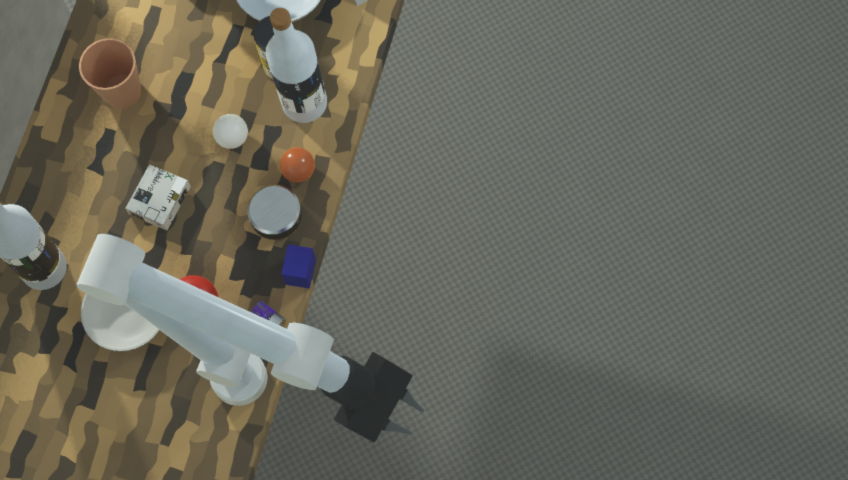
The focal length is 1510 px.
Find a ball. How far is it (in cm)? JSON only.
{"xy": [297, 164], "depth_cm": 242.5}
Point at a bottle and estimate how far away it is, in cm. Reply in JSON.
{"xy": [295, 70], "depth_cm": 233.0}
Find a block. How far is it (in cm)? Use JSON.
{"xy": [298, 266], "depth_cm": 236.7}
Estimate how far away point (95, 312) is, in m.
2.40
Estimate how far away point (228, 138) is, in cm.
245.4
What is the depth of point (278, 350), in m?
2.02
